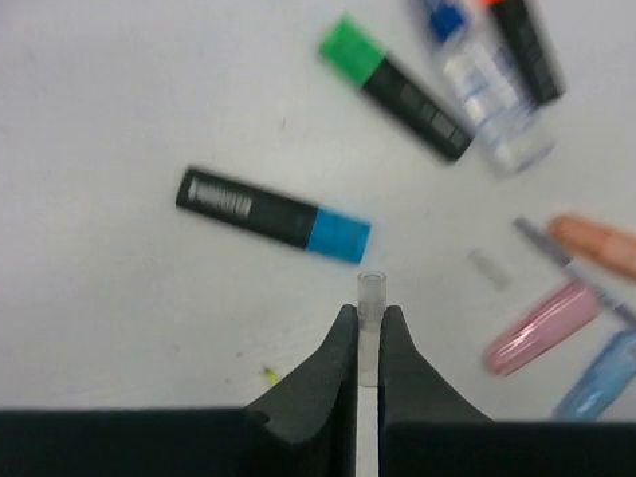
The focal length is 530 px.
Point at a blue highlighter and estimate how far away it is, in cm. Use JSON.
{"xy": [628, 350], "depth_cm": 34.7}
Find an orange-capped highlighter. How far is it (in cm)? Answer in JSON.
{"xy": [617, 249], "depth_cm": 34.5}
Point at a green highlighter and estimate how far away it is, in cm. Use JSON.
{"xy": [352, 51], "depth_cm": 29.5}
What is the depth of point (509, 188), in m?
0.338
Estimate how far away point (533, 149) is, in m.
0.317
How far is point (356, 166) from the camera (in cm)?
31.1
